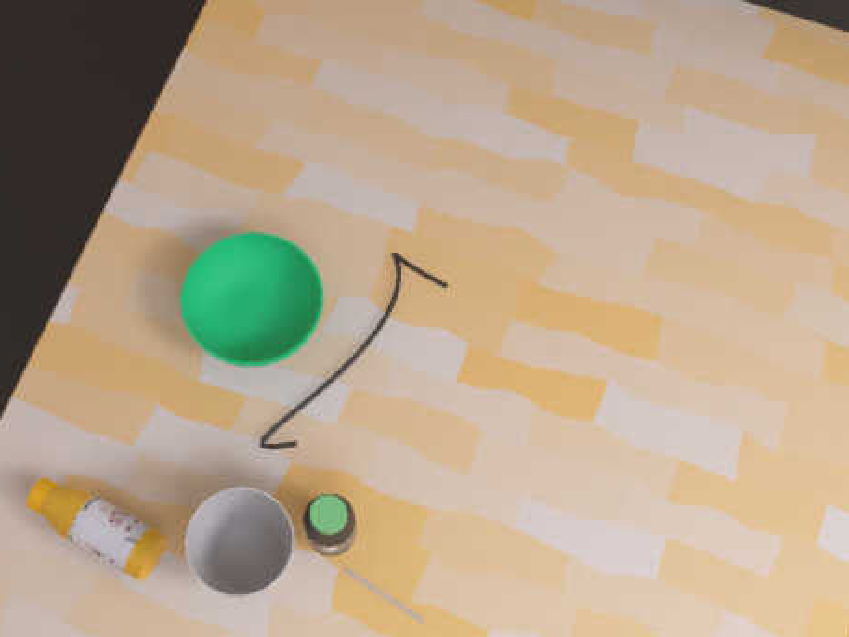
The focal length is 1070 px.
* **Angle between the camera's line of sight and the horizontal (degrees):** 69
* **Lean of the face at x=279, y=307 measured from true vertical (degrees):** 89
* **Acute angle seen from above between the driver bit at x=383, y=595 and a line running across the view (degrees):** 32
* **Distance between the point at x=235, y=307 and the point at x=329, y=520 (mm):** 254
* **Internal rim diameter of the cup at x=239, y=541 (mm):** 85
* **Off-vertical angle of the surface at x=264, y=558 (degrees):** 90
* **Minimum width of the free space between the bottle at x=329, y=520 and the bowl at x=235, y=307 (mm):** 132
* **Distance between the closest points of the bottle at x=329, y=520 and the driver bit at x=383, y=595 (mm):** 13
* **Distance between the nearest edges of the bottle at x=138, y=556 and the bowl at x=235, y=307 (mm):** 156
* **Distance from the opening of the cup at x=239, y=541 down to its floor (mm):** 85
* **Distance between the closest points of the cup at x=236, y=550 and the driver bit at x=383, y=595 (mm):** 51
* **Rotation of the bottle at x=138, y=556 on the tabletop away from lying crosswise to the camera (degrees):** 27
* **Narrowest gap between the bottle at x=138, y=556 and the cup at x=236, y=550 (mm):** 34
